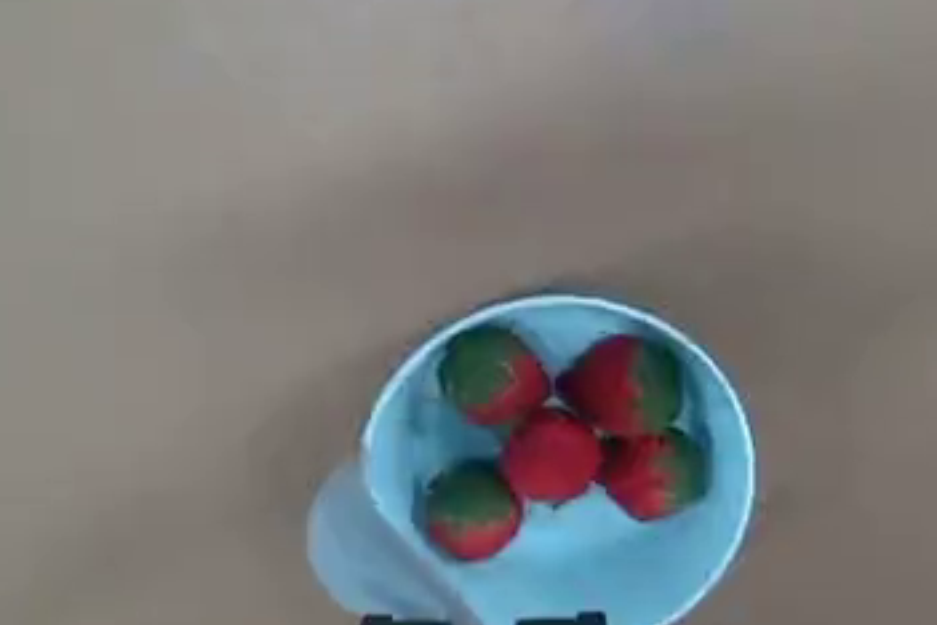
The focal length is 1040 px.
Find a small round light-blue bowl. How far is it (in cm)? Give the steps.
Location: (580, 559)
Edge pixels: (433, 336), (697, 600)
Size in the image = sqrt((697 - 433)^2 + (600 - 336)^2) = 373 px
Actual size ≈ 11.6 cm
Depth = focal length * actual size / size in the image = 1040 * 11.6 / 373 = 32.3 cm
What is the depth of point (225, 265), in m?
0.334
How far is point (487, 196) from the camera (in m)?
0.333
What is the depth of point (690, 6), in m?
0.320
